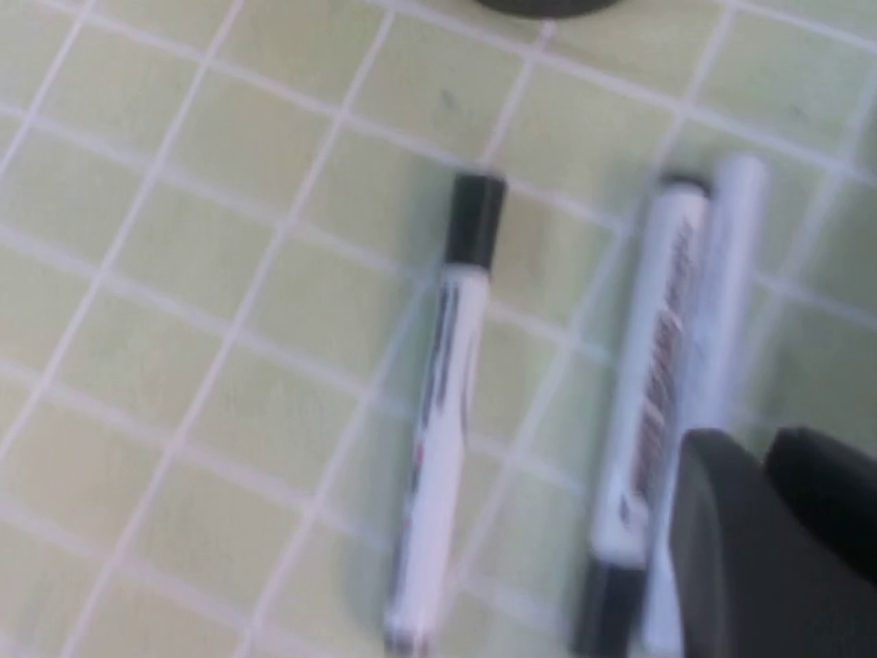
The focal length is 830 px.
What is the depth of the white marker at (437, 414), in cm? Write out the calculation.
Physical size ≈ 1.4 cm
Edge pixels: (419, 411), (465, 419)
Size in pixels = √((465 - 419)² + (419 - 411)²) = 47 px
Distance from the camera = focal length × physical size / size in pixels = 830 × 1.4 / 47 = 24.7 cm
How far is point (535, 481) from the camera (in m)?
0.244
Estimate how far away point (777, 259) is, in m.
0.243
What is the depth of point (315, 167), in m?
0.265
